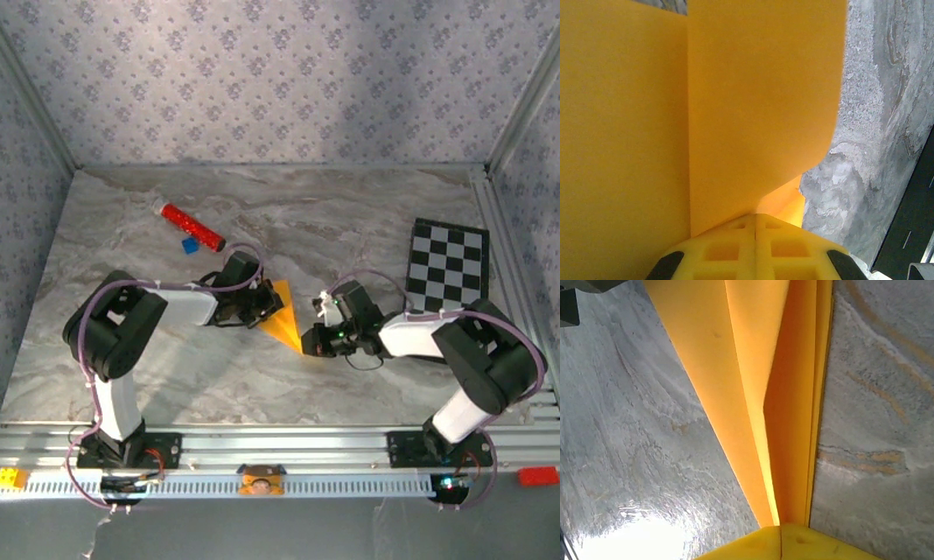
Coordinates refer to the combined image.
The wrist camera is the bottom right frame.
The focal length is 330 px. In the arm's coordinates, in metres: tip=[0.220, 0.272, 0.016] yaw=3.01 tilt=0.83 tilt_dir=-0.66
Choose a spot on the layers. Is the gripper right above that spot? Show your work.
Layers: at (779, 385)
Spot straight below the gripper: (790, 537)
Error right in the picture ≈ 0.000 m
Error up in the picture ≈ 0.044 m
Picture right, in the arm's axes = (cos(yaw), sin(yaw)) = (cos(3.01), sin(3.01)) = (-0.991, 0.131)
Picture up, in the arm's axes = (-sin(yaw), cos(yaw)) = (-0.131, -0.991)
Move = error right · picture right + error up · picture up = 0.000 · (-0.991, 0.131) + 0.044 · (-0.131, -0.991) = (-0.006, -0.044) m
Target = tip + move = (0.220, 0.272) + (-0.006, -0.044) = (0.214, 0.228) m
Distance to move = √((-0.006)² + (-0.044)²) = 0.044 m
Lined up (within 0.02 m)? 0.044 ≥ 0.02, so no
